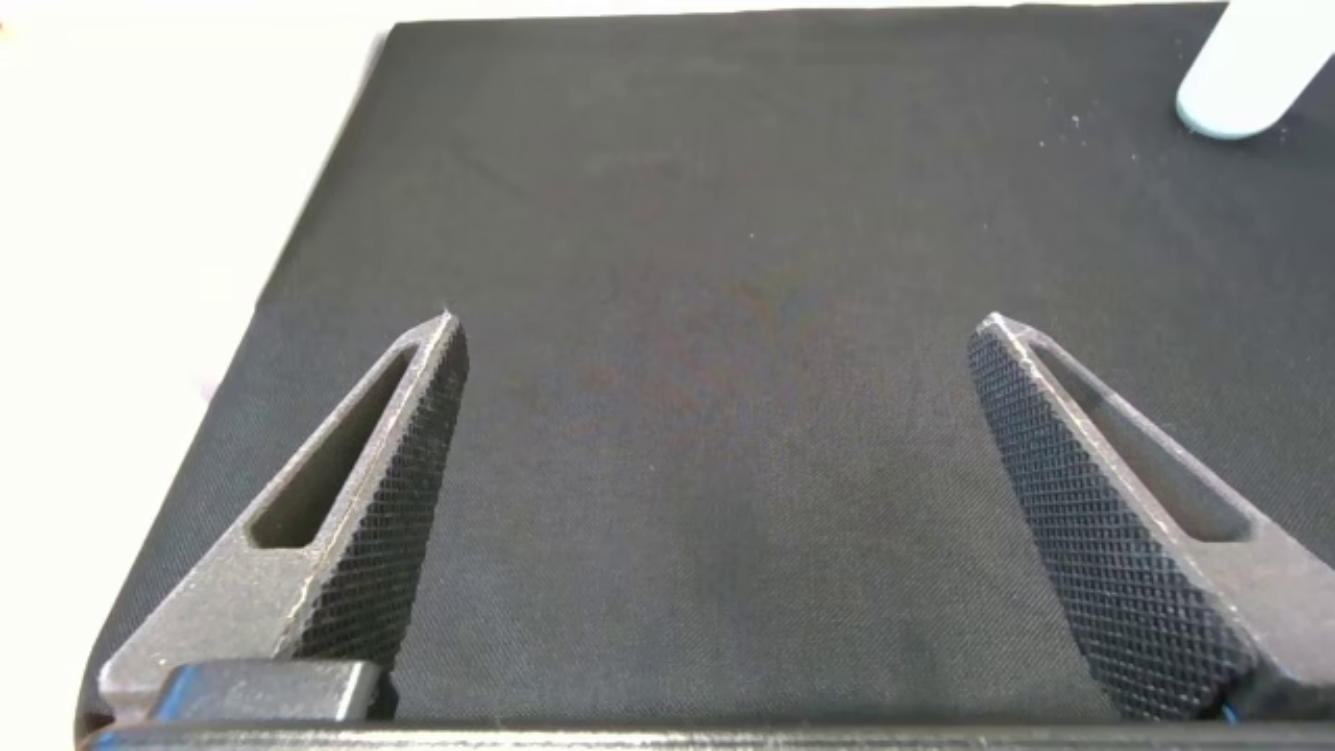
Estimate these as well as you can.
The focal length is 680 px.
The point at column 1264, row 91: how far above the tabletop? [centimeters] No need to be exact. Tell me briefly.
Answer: The point at column 1264, row 91 is 4 centimeters above the tabletop.
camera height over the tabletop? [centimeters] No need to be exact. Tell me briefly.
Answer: The lens's height over the tabletop is 30 centimeters.
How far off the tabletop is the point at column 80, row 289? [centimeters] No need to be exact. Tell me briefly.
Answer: The point at column 80, row 289 is 0 centimeters above the tabletop.
